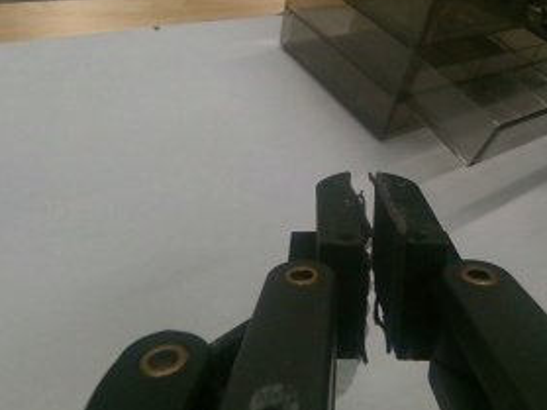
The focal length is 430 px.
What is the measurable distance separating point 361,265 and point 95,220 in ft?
0.58

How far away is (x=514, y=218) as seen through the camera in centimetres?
26.2

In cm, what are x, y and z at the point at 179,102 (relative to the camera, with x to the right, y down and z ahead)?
(-6.3, -6.9, 29.5)

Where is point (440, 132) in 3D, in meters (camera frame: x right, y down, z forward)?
(0.101, -0.044, 0.248)

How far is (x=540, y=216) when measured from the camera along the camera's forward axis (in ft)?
0.87

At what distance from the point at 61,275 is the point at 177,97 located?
14.9 cm

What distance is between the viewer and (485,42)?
27.0 cm

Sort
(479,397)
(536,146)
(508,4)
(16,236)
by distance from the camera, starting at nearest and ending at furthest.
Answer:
(479,397)
(16,236)
(508,4)
(536,146)

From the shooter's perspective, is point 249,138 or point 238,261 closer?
point 238,261

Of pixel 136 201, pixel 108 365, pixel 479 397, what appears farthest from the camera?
pixel 136 201

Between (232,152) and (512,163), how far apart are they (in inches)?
8.21

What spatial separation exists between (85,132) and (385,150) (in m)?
0.19

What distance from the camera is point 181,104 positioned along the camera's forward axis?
29.3cm

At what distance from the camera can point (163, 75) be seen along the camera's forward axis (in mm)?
314

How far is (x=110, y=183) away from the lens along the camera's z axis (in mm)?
239

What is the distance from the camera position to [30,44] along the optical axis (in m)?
0.32

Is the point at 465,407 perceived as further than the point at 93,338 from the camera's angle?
No

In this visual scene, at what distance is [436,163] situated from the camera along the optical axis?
28.9cm

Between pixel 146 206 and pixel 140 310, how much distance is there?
2.38 inches

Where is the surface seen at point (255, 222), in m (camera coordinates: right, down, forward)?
(-0.009, 0.010, 0.232)

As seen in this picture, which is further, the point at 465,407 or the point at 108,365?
the point at 108,365

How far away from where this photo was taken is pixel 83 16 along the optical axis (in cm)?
38.1

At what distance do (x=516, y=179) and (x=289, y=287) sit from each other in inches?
11.08
